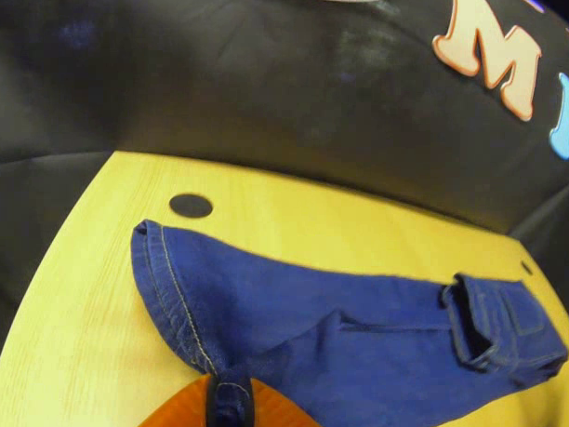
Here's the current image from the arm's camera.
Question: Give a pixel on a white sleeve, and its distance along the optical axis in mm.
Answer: The camera can't see the white sleeve from here.

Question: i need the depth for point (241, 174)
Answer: The camera is 467 mm from point (241, 174).

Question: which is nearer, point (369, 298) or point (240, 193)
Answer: Point (369, 298), I think.

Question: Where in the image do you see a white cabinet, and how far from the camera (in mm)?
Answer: I can't find the white cabinet in this picture.

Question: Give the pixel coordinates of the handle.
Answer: There isn't a handle in this view.

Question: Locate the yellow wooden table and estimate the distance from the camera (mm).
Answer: (79, 361), 152 mm

